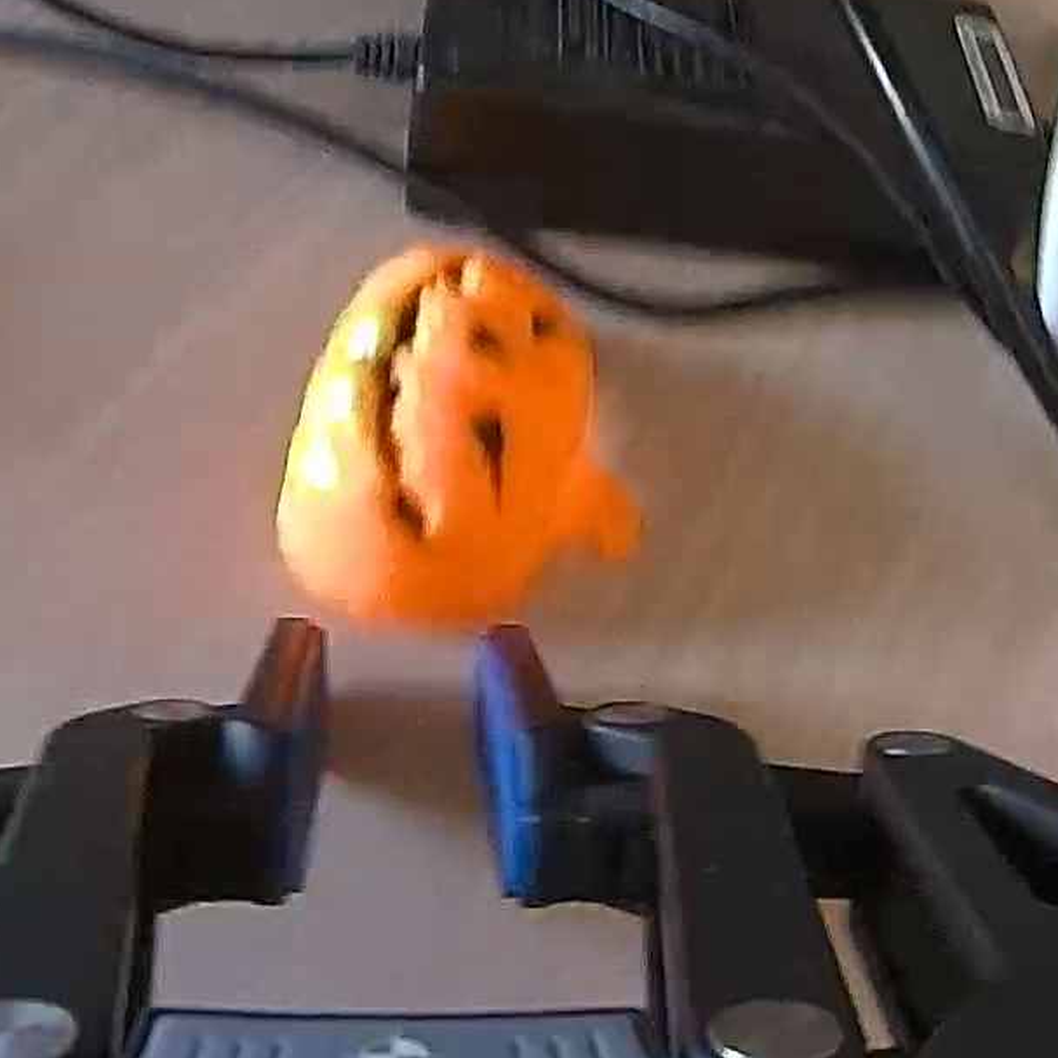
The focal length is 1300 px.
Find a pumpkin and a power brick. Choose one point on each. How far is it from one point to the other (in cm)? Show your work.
Pumpkin: at (442, 437), depth ≈ 15.8 cm
Power brick: at (709, 112), depth ≈ 19.3 cm
Difference across the image ≈ 6.3 cm
Depth difference = 19.3 − 15.8 = 3.5 cm
Straight-line distance = √(difference across the image² + depth difference²) = √(6.3² + 3.5²) = 7.2 cm
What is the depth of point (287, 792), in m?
0.096
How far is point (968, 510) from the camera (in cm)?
18.4
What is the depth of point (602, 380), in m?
0.197
